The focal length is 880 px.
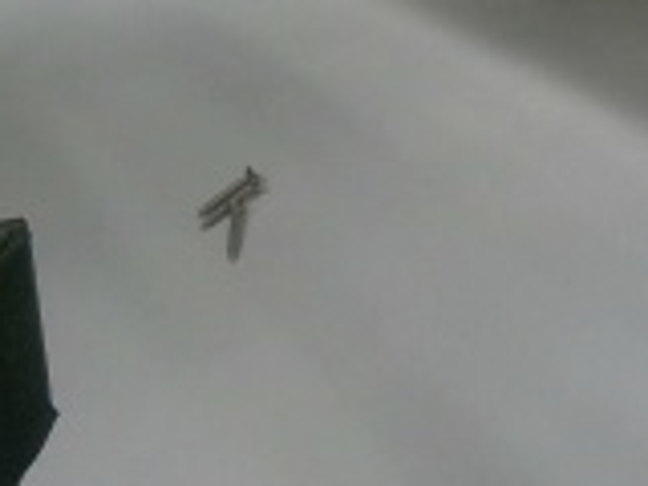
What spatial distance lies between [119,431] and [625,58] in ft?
0.702

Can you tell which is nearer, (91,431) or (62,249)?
(91,431)

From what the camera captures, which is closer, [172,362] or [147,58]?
[172,362]

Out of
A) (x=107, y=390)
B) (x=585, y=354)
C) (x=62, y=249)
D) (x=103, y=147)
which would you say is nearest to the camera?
(x=585, y=354)

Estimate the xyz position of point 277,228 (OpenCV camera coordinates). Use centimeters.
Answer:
(-1.5, -0.4, 28.6)

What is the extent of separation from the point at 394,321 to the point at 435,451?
0.149ft

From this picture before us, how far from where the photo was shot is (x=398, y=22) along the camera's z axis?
0.370 meters

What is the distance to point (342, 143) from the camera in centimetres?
31.3

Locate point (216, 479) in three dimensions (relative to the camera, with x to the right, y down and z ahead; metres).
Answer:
(-0.027, 0.059, 0.218)

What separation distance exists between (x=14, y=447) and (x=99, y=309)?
0.190 m

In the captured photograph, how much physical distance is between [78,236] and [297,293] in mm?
91

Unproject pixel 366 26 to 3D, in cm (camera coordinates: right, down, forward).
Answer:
(1.8, -9.0, 37.4)

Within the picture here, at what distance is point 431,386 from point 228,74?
0.621ft

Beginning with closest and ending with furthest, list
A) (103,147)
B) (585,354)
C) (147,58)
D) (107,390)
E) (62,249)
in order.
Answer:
(585,354) → (107,390) → (62,249) → (103,147) → (147,58)

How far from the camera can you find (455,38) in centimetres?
35.1

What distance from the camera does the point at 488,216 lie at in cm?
26.9

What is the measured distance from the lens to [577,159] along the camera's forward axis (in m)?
0.279

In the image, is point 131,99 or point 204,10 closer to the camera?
point 131,99

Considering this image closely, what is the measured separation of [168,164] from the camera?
328 mm

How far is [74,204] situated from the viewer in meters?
0.322

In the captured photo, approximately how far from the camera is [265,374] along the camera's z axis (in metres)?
0.241

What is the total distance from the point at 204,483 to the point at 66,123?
0.652 ft

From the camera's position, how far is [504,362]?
8.89 inches
